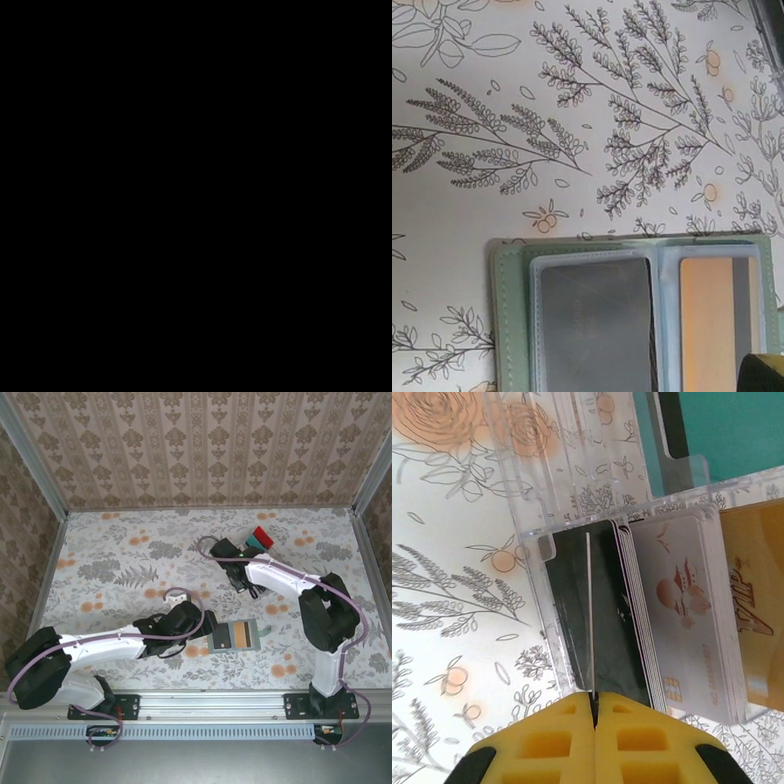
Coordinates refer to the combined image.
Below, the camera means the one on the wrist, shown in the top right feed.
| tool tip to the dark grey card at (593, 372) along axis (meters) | 0.056 |
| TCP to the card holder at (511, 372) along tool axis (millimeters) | 47 |
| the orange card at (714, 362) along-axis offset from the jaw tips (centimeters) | 8.4 |
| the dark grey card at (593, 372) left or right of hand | right |
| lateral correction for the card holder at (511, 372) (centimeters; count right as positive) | -1.6 |
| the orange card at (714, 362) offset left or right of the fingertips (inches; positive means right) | +2.8 |
